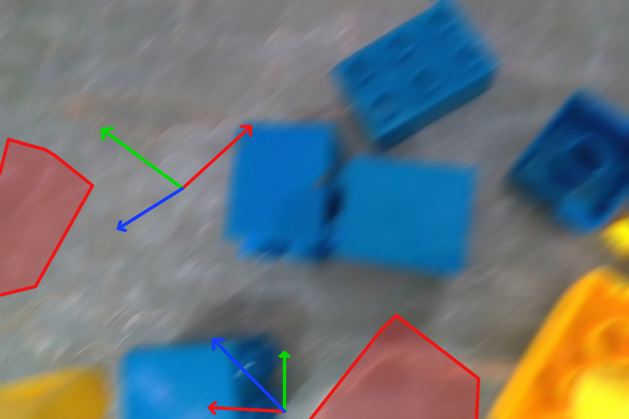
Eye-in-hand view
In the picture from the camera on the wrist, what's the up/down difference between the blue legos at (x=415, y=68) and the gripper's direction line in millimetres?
up 42 millimeters
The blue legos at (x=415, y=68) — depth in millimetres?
167 millimeters
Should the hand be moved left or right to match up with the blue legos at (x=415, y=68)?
right
